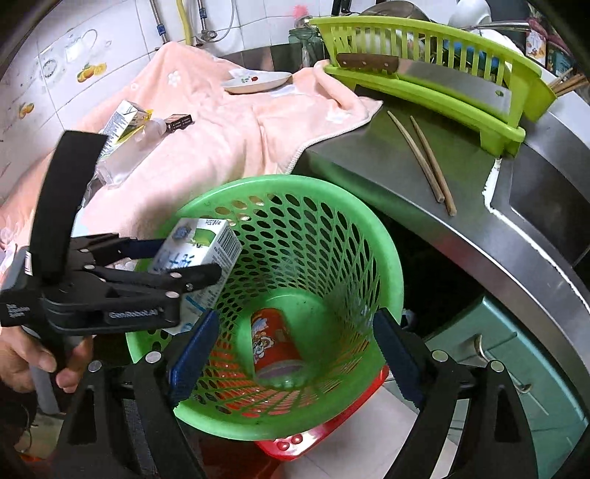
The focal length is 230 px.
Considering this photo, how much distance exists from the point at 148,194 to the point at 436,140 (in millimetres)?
383

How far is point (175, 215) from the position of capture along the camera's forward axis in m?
0.246

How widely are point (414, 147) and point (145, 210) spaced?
0.324 metres

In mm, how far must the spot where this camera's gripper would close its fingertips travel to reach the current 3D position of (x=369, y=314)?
103

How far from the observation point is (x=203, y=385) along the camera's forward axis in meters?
0.191

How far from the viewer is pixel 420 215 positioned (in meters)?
0.176

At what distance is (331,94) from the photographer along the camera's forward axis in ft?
1.035

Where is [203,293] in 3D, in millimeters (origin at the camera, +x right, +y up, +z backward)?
(-73, -35, -171)

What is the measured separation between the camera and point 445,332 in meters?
0.226

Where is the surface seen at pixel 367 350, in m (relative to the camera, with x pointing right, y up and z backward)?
(0.055, -0.074, -0.151)

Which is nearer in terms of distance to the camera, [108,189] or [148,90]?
[108,189]

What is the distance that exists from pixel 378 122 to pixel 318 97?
0.133 meters

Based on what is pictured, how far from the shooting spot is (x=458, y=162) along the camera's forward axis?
0.210 m

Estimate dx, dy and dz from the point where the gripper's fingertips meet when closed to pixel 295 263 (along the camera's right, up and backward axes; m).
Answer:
(0.000, 0.016, -0.225)

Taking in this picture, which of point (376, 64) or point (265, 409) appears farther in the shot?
point (376, 64)

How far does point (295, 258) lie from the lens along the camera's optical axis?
0.347 m

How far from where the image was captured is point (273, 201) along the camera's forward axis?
0.281 metres

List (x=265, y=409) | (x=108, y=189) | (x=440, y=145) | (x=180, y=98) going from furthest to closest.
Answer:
(x=180, y=98), (x=108, y=189), (x=440, y=145), (x=265, y=409)

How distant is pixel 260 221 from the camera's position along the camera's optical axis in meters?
0.309

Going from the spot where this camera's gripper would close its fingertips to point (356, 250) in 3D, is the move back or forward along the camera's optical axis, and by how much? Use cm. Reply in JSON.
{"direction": "forward", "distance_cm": 10.8}

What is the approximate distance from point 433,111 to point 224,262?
442 millimetres

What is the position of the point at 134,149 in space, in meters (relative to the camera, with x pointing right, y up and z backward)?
(-0.256, 0.163, -0.270)

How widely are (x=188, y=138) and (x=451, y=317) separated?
458mm

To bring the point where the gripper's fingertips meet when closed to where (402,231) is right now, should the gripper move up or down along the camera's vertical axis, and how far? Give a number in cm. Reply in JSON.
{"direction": "up", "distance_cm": 5.5}

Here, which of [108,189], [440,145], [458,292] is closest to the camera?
[458,292]

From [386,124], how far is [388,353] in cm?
31.1

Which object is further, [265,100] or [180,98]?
[180,98]
